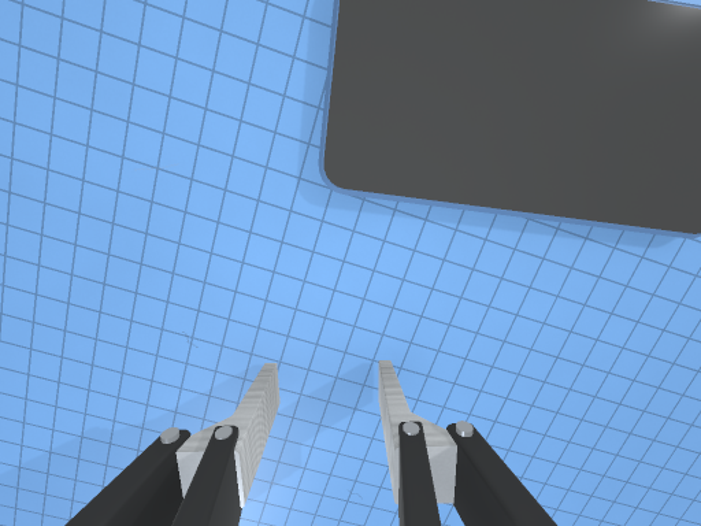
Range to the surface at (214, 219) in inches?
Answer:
~4.7 inches
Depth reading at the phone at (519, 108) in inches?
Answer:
~4.1 inches
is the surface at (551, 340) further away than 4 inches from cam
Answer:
Yes
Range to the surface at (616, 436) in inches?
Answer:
~5.7 inches
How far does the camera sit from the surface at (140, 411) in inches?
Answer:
~5.4 inches
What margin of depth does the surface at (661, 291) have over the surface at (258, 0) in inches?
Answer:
~1.0 inches
